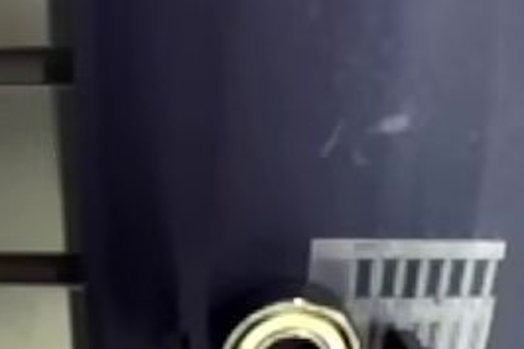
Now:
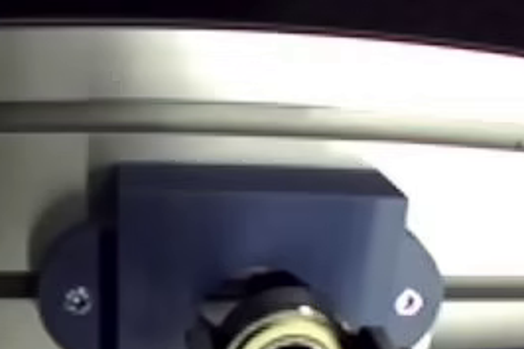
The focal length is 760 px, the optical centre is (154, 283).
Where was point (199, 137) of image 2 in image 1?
out of view
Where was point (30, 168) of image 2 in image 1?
out of view
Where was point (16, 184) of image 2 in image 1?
out of view
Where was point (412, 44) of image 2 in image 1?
out of view
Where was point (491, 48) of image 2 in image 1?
out of view
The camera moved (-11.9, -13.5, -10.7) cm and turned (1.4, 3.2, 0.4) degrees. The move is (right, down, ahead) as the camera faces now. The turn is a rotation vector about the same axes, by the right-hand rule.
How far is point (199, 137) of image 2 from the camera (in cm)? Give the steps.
Match in image 1: out of view, so can't triangulate
Depth ≈ 20.3 cm
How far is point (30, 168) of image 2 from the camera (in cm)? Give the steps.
Match in image 1: out of view, so can't triangulate
Depth ≈ 20.4 cm
